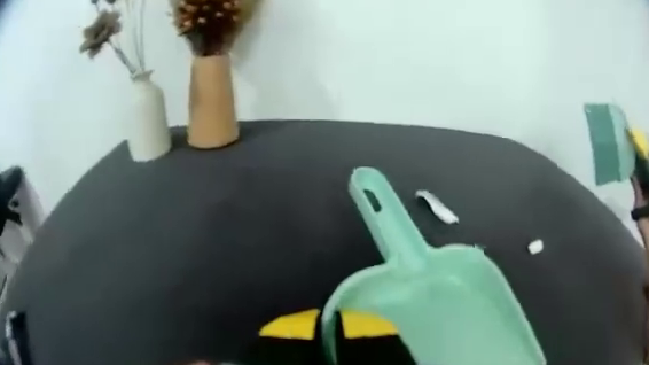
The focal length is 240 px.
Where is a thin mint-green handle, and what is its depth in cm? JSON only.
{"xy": [399, 239], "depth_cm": 15.5}
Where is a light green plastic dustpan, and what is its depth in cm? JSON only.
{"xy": [450, 302], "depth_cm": 12.8}
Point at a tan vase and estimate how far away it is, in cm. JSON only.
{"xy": [212, 118], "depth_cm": 30.7}
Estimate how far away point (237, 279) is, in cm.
15.2
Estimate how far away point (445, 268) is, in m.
0.142
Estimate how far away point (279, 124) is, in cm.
44.5
